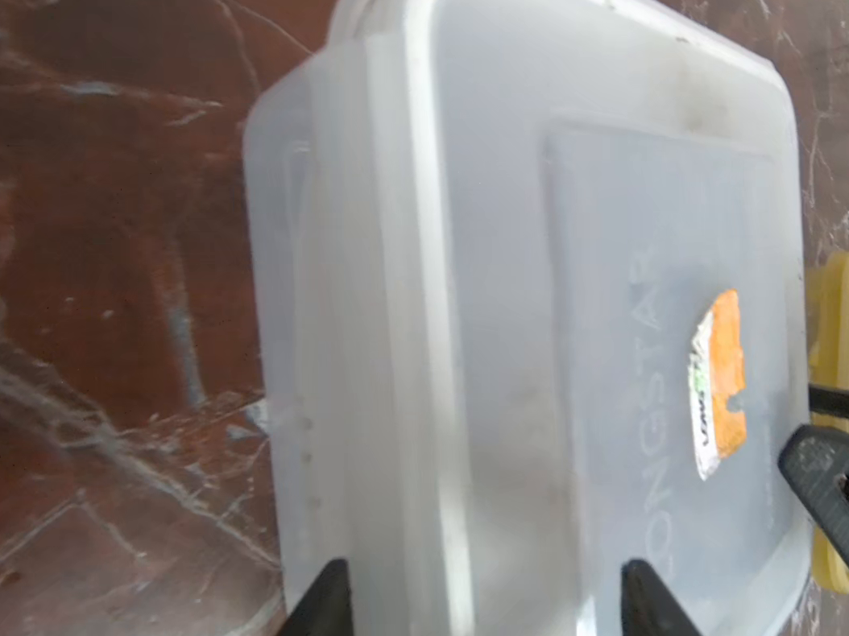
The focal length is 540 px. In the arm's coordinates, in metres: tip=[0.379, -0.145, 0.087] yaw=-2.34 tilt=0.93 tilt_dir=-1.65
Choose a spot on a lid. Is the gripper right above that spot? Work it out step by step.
Lid: at (523, 164)
Spot straight below the gripper: (301, 496)
Gap right in the picture ≈ -0.002 m
Gap up in the picture ≈ 0.069 m
Picture right, in the arm's axes = (cos(yaw), sin(yaw)) = (cos(-2.34), sin(-2.34)) = (-0.696, -0.718)
Picture up, in the arm's axes = (-sin(yaw), cos(yaw)) = (0.718, -0.696)
Move = gap right × picture right + gap up × picture up = -0.002 × (-0.696, -0.718) + 0.069 × (0.718, -0.696) = (0.051, -0.047) m
Goal = tip + move = (0.379, -0.145) + (0.051, -0.047) = (0.430, -0.192) m
Length of the move = √(0.051² + (-0.047)²) = 0.069 m
Lined up (within 0.02 m)? 0.069 ≥ 0.02, so no
